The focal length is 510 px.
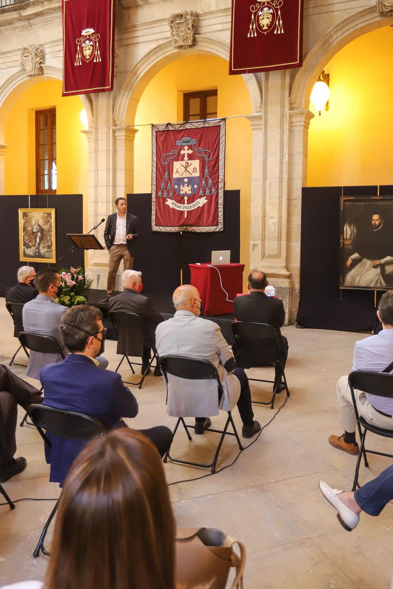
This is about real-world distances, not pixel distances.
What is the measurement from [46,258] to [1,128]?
326 cm

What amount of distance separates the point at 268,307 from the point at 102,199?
6.08 metres

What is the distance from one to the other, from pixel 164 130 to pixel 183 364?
6944mm

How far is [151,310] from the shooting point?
16.4 ft

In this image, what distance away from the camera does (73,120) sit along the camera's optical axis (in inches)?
512

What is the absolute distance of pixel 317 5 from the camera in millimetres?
7616

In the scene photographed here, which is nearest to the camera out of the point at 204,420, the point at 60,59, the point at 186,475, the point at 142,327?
the point at 186,475

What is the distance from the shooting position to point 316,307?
8211 millimetres

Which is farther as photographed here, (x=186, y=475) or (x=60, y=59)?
(x=60, y=59)

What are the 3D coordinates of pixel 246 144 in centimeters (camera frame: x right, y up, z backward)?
(110, 332, -1094)

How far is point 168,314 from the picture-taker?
6.33 metres

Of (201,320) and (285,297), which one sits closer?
(201,320)

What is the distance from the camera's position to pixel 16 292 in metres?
5.77

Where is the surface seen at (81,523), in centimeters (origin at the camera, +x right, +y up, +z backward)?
(-20, -40, -92)

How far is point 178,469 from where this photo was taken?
3473mm

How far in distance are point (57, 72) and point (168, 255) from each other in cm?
455

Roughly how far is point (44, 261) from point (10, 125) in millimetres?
4400

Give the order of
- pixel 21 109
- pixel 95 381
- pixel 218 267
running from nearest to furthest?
pixel 95 381 < pixel 218 267 < pixel 21 109

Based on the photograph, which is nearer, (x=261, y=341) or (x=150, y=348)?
(x=261, y=341)

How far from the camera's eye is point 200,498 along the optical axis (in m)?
3.09

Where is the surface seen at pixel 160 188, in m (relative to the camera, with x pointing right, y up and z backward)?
(-0.69, 2.01, -9.40)

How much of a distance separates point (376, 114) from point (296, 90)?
2.53 meters

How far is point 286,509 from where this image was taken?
2990mm
